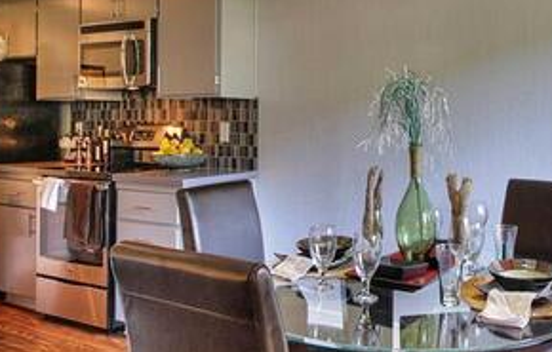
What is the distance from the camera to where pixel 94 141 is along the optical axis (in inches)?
185

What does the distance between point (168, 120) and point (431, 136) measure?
2.08 m

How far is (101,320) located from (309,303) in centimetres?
247

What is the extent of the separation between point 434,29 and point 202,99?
1800 mm

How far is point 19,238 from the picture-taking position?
176 inches

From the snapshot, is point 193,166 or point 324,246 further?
point 193,166

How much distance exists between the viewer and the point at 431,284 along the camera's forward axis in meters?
1.81

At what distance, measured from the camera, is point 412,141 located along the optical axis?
1.89 meters

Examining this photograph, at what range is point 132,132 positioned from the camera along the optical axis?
184 inches

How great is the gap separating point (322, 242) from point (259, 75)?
220 centimetres

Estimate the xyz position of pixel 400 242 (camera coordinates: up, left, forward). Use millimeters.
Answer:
(-222, -419, 1981)

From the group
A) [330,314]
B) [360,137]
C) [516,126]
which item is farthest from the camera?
[360,137]

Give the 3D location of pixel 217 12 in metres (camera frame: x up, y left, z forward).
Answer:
(0.98, 0.33, 3.66)

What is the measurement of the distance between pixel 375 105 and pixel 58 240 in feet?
7.31

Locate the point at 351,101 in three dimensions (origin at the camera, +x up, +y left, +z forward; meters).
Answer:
(0.43, -0.44, 3.41)

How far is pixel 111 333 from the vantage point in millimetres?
3920

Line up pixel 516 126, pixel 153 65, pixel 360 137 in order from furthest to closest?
1. pixel 153 65
2. pixel 360 137
3. pixel 516 126

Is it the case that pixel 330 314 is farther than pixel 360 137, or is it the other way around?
pixel 360 137

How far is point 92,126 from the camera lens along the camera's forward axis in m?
4.95

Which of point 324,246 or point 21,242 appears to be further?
point 21,242

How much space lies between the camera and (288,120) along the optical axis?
3714 millimetres

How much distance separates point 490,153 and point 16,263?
3240 millimetres

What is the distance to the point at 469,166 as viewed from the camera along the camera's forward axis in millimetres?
2974
